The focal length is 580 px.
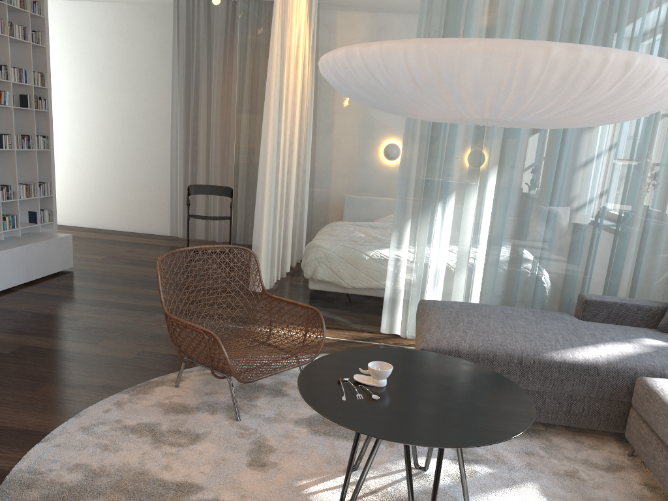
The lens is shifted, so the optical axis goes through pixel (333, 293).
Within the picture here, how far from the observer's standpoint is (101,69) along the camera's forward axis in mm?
7122

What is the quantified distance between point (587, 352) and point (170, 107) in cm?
565

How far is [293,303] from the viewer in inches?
126

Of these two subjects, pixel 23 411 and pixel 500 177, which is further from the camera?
pixel 500 177

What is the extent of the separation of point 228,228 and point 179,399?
4.40 meters

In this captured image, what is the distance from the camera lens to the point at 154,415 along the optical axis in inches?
107

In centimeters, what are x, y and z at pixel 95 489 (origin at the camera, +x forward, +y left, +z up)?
(213, 88, -72)

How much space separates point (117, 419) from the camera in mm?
2656

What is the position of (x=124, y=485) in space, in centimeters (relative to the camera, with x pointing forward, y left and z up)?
(217, 79, -72)

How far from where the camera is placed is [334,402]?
193 centimetres

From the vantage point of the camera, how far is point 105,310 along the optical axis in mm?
4237

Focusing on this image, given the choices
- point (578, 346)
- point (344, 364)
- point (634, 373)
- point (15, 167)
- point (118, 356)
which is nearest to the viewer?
point (344, 364)

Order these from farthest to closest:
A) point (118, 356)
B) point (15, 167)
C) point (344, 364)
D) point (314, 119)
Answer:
point (15, 167), point (314, 119), point (118, 356), point (344, 364)

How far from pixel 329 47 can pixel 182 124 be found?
12.2 feet

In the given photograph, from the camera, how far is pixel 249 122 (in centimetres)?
376

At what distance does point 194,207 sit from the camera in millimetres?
7003

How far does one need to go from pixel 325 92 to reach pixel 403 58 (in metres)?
1.87

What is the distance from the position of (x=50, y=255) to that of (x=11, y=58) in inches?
64.0

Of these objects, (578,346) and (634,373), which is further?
(578,346)

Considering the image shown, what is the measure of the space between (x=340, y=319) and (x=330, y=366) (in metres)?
1.75

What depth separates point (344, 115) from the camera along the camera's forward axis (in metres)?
3.66

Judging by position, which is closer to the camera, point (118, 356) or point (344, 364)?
point (344, 364)

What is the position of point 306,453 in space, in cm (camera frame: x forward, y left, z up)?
(248, 12, -69)
